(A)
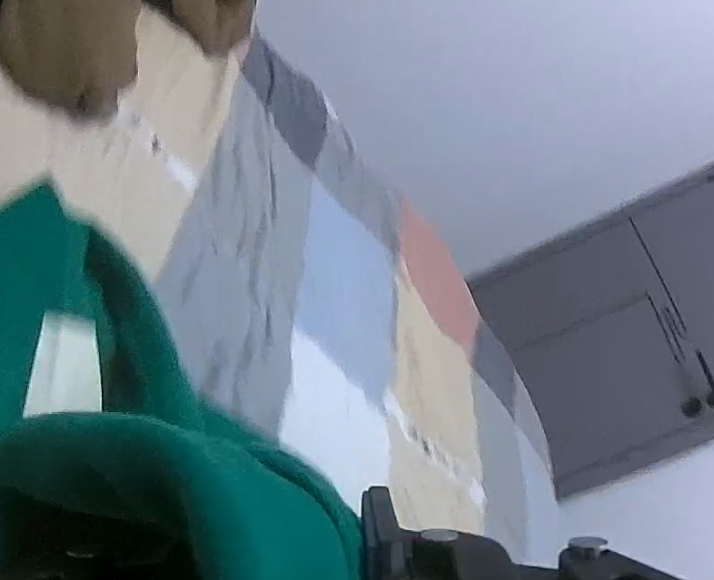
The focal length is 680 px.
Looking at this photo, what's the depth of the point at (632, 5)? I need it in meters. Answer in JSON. {"estimate_m": 1.76}
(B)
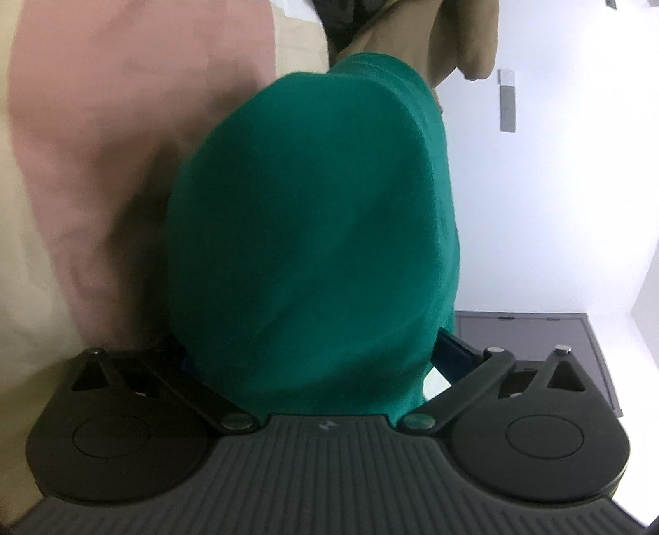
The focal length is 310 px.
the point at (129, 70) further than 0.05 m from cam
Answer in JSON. {"estimate": true}
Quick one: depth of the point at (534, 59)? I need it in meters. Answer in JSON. {"estimate_m": 1.06}
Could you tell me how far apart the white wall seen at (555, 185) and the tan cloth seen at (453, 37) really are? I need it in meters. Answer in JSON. {"estimate_m": 1.62}
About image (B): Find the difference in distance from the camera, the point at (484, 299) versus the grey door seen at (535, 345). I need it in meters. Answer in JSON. {"estimate_m": 0.29}
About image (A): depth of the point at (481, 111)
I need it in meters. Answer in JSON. {"estimate_m": 2.00}
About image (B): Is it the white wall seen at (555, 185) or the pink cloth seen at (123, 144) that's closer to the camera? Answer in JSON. {"estimate": "pink cloth"}
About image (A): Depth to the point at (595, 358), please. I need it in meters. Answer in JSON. {"estimate_m": 1.93}
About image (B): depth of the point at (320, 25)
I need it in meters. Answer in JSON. {"estimate_m": 0.24}
